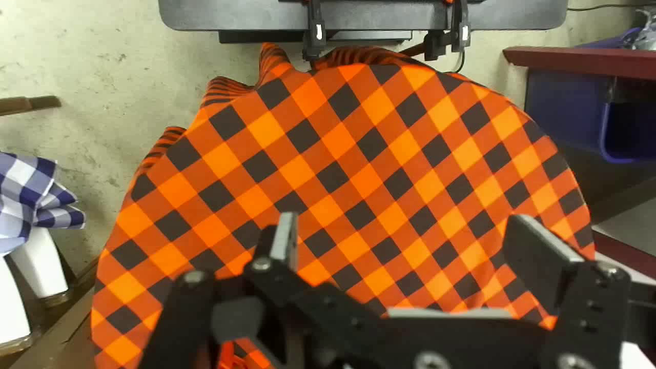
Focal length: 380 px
(1) Let me know the depth of point (390, 336). (in inches)
Solution: 3.1 in.
(2) Let me know the depth of point (69, 115). (in inches)
Solution: 49.1 in.
(3) Let me know the depth of point (475, 325). (in inches)
Solution: 3.7 in.
(4) Let me know the depth of point (298, 187). (in inches)
Solution: 23.5 in.
(5) Let me know the depth of point (511, 178). (in inches)
Solution: 25.4 in.
(6) Let me know the depth of point (303, 219). (in inches)
Solution: 24.2 in.
